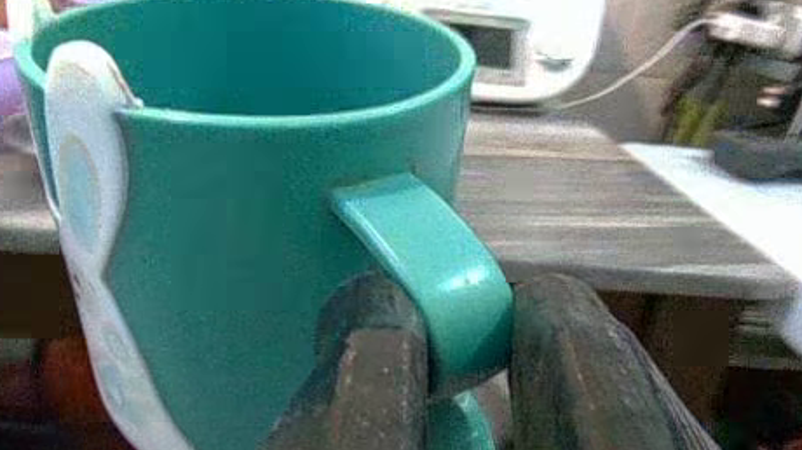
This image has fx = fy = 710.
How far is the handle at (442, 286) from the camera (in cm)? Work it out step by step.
True size ≈ 3.2 cm
Edges: (383, 179), (490, 373)
Apparent size = √((490 − 383)² + (373 − 179)²) = 222 px
Distance = focal length × true size / apparent size = 710 × 3.2 / 222 = 10.2 cm
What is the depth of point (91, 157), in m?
0.097
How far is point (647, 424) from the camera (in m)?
0.064
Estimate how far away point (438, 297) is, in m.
0.090
